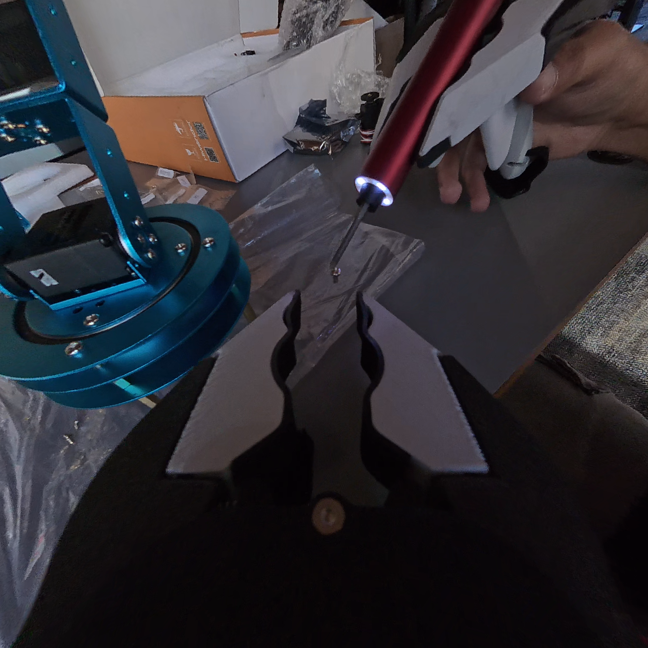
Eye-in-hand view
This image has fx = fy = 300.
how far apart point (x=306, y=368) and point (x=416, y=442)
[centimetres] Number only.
11.9

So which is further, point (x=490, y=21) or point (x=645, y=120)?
point (x=645, y=120)

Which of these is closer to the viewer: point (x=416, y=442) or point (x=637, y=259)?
point (x=416, y=442)

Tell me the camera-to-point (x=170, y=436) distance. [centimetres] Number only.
7.0

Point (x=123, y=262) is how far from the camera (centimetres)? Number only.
12.9

